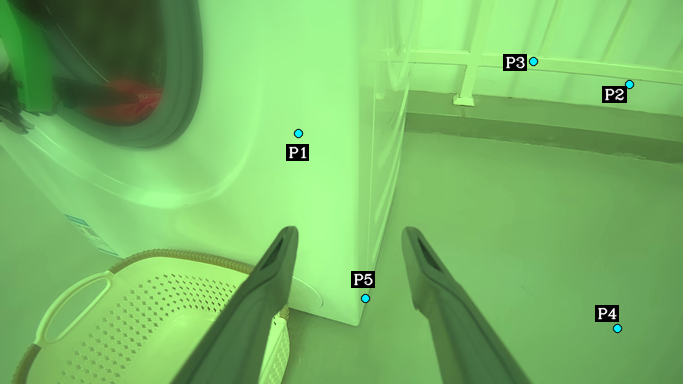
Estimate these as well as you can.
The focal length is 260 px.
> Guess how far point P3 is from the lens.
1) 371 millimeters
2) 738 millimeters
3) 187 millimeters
2)
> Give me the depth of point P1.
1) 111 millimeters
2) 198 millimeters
2)
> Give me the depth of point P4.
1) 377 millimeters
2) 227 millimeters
1)
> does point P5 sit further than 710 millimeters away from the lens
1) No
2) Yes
1)
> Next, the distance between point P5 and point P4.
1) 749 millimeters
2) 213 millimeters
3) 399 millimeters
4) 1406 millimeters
3)
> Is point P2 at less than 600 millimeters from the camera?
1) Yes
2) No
2)
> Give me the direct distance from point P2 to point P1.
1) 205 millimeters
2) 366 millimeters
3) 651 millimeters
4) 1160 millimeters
4)
